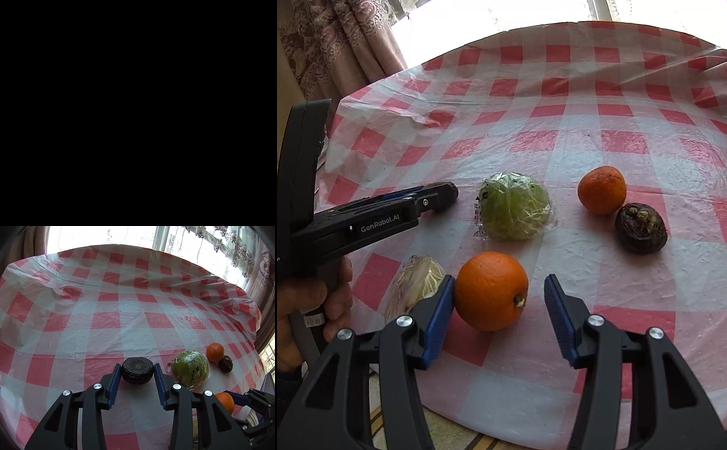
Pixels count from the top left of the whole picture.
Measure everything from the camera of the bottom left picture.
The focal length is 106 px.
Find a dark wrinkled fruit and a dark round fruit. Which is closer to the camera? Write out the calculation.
Dark wrinkled fruit: at (225, 363), depth ≈ 15.0 cm
Dark round fruit: at (137, 370), depth ≈ 11.1 cm
Comparison: 11.1 < 15.0
Answer: dark round fruit
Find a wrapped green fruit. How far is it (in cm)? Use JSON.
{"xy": [192, 368], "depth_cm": 11.7}
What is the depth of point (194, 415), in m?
0.10
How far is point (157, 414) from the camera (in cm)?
10.3
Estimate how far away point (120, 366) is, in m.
0.12
